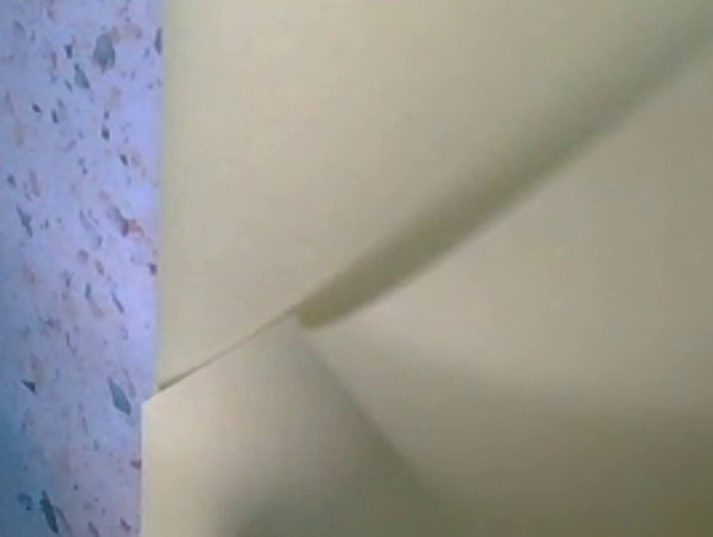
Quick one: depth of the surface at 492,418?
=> ~0.07m
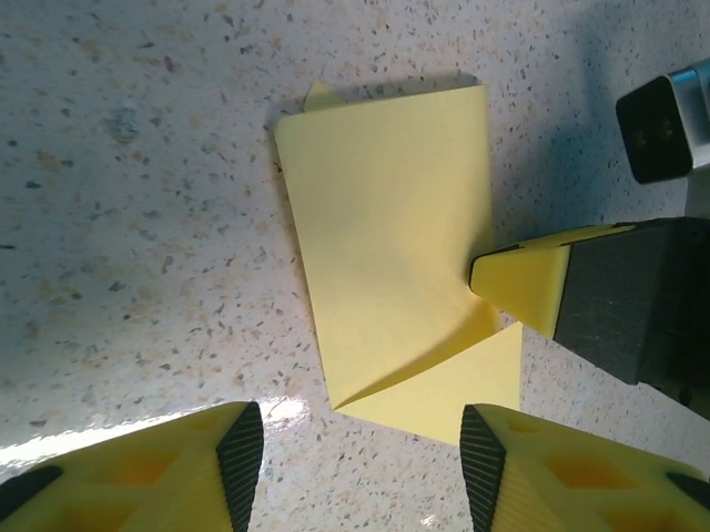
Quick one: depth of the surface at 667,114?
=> ~0.17m
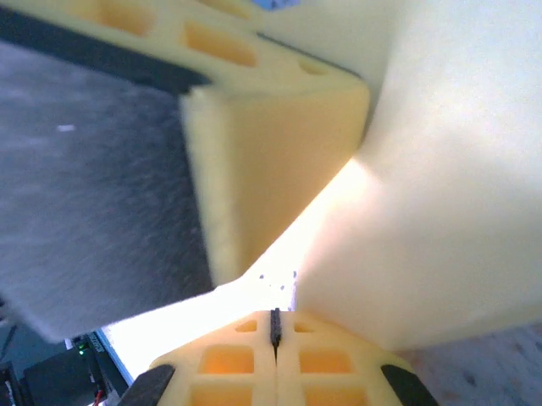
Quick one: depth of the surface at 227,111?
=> ~0.03m
